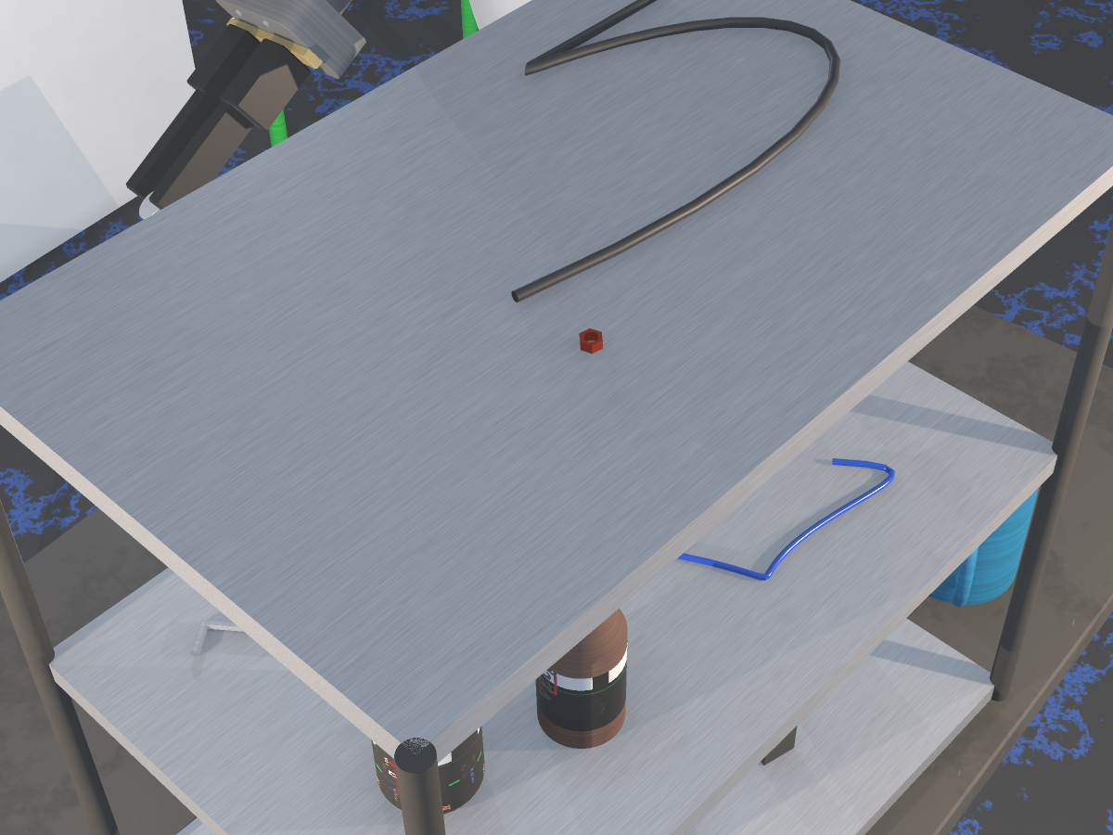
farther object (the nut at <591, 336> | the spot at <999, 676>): The spot at <999, 676>
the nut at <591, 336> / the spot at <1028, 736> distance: 62.8in
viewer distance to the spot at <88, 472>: 27.1in
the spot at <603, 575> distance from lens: 25.5in
